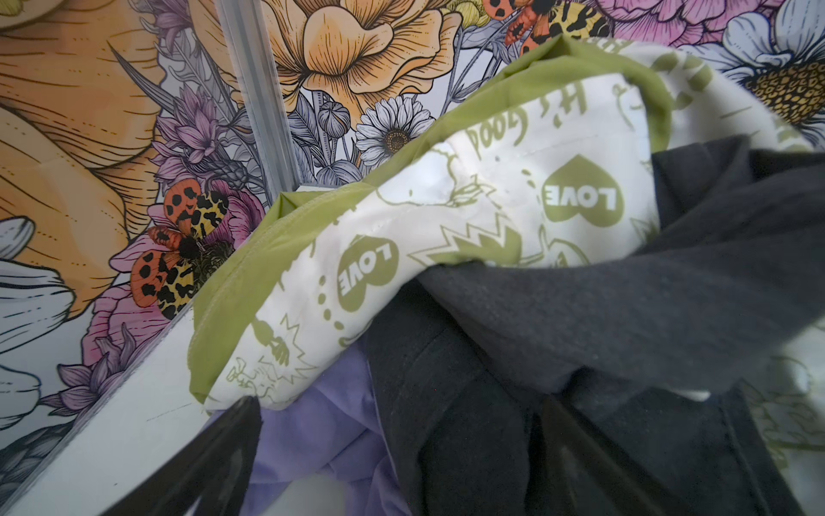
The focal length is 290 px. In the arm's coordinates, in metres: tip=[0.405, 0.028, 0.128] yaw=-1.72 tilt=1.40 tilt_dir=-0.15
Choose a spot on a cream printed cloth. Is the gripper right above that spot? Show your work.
Cream printed cloth: pixel (469, 214)
Going straight down, the gripper lands at: (400, 460)
Offset right in the image ~ 0.024 m
Offset up in the image ~ 0.039 m
Image right, in the arm's axes = (cos(yaw), sin(yaw)) = (cos(-1.72), sin(-1.72)) = (-0.149, -0.989)
Image up, in the arm's axes = (-sin(yaw), cos(yaw)) = (0.989, -0.149)
Move = offset right * image right + offset up * image up = 0.024 * (-0.149, -0.989) + 0.039 * (0.989, -0.149) = (0.035, -0.030) m
New position = tip + move = (0.405, 0.028) + (0.035, -0.030) = (0.440, -0.002) m
Distance to move = sqrt(0.035**2 + (-0.030)**2) = 0.046 m
Lined up (within 0.02 m)? 0.046 >= 0.02, so no
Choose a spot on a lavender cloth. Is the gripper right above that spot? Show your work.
Lavender cloth: pixel (313, 437)
Going straight down, the gripper lands at: (400, 460)
Offset right in the image ~ -0.048 m
Offset up in the image ~ 0.026 m
Image right, in the arm's axes = (cos(yaw), sin(yaw)) = (cos(-1.72), sin(-1.72)) = (-0.149, -0.989)
Image up, in the arm's axes = (-sin(yaw), cos(yaw)) = (0.989, -0.149)
Move = offset right * image right + offset up * image up = -0.048 * (-0.149, -0.989) + 0.026 * (0.989, -0.149) = (0.033, 0.044) m
New position = tip + move = (0.405, 0.028) + (0.033, 0.044) = (0.438, 0.072) m
Distance to move = sqrt(0.033**2 + 0.044**2) = 0.055 m
Lined up (within 0.02 m)? 0.055 >= 0.02, so no
